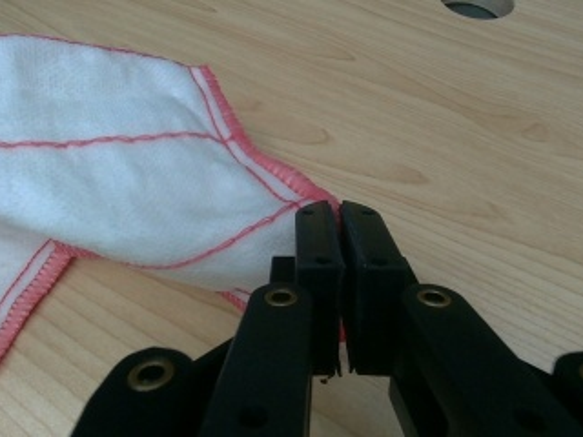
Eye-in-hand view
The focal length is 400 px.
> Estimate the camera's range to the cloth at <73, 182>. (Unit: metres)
Its depth is about 0.117 metres.
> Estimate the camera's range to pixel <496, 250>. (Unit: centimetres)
16.4 centimetres from the camera.
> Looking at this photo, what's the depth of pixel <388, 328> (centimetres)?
Around 7.8 centimetres.
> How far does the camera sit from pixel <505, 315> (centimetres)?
The depth is 15.0 centimetres.
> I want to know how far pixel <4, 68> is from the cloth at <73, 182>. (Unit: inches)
2.7 inches
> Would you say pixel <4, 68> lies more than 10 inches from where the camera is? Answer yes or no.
No
